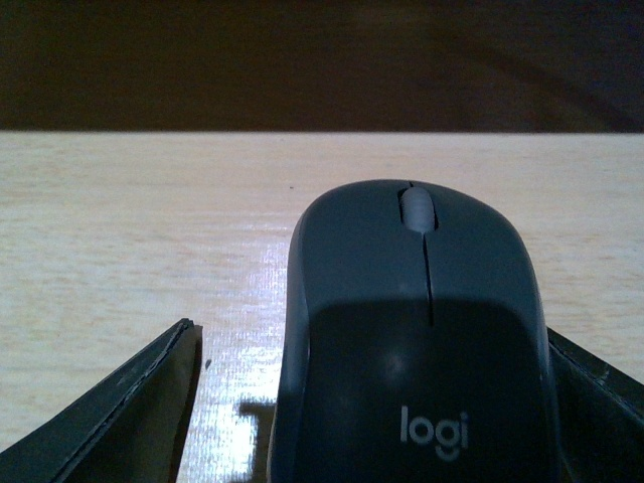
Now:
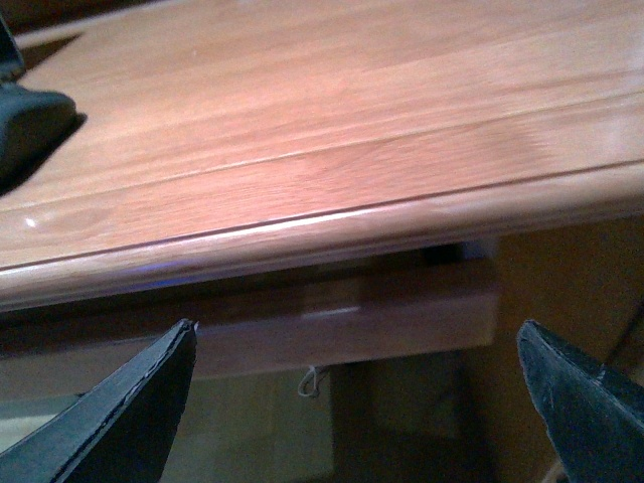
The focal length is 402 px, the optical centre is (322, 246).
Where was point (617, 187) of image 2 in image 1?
out of view
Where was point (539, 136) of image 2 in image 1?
out of view
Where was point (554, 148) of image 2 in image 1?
out of view
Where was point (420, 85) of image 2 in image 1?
out of view
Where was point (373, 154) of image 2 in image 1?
out of view
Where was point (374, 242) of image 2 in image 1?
out of view
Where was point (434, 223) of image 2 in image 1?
out of view
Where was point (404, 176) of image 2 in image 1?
out of view
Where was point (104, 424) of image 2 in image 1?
on the gripper
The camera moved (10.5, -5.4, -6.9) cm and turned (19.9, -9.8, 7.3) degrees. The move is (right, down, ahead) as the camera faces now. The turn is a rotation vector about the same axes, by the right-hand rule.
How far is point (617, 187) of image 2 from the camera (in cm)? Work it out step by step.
Match in image 1: out of view, so can't triangulate
Depth by eye: about 13.7 cm
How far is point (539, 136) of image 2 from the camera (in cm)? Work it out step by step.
Match in image 1: out of view, so can't triangulate
Depth by eye: about 16.8 cm
